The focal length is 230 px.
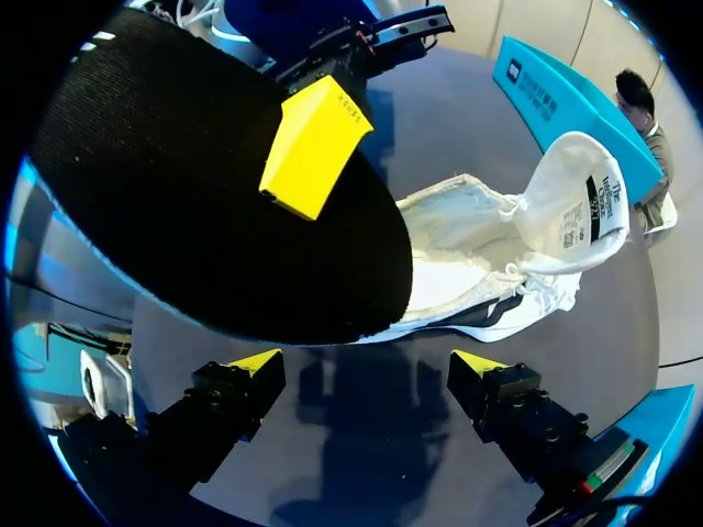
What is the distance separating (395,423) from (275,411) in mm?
113

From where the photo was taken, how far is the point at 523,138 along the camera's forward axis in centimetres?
28.1

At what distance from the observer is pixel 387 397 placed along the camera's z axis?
18.1 cm

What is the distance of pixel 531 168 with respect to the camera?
0.258 m

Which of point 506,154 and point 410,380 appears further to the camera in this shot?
point 506,154

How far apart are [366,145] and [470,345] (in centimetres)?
26.6

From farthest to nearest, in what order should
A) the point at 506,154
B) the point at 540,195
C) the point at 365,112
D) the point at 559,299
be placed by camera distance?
the point at 506,154
the point at 559,299
the point at 540,195
the point at 365,112

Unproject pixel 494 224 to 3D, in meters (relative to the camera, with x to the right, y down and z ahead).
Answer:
(0.087, -0.031, 0.139)

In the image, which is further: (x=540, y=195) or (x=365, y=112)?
(x=540, y=195)

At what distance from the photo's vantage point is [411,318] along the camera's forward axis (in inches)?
4.73

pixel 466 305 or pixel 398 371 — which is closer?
pixel 466 305

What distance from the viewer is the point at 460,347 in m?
0.191

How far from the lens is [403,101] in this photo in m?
0.310

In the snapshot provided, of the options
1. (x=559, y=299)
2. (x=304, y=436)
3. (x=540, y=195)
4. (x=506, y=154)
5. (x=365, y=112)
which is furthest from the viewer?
(x=506, y=154)

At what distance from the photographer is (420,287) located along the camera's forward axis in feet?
0.649

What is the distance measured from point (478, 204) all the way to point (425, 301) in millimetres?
99

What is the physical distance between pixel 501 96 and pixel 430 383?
1.814ft

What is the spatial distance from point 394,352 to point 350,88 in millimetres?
191

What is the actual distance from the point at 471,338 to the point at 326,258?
0.180 meters

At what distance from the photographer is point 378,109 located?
0.995 feet

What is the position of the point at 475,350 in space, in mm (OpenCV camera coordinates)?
(100, 75, 189)

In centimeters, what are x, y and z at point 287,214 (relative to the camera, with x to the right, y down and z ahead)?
(-2.1, -1.5, 5.7)

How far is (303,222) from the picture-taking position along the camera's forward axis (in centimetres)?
6.2
